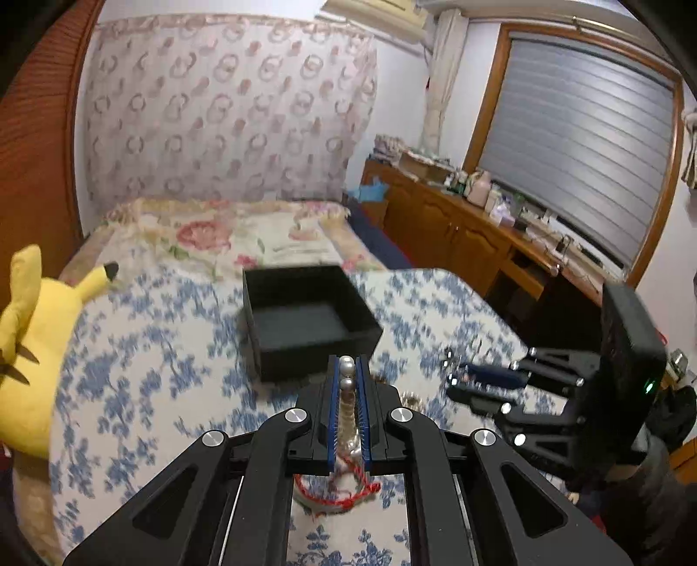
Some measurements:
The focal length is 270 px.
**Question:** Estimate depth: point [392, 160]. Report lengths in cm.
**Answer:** 198.1 cm or so.

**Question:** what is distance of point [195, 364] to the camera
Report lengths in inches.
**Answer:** Roughly 9.6 in from the viewpoint.

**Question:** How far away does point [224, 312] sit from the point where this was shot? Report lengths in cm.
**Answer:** Roughly 31.4 cm from the viewpoint.

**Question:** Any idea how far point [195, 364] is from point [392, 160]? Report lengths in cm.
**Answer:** Somewhere around 216.7 cm.

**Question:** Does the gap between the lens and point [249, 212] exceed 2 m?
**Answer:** No.

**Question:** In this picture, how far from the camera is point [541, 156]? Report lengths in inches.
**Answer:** About 49.7 in.

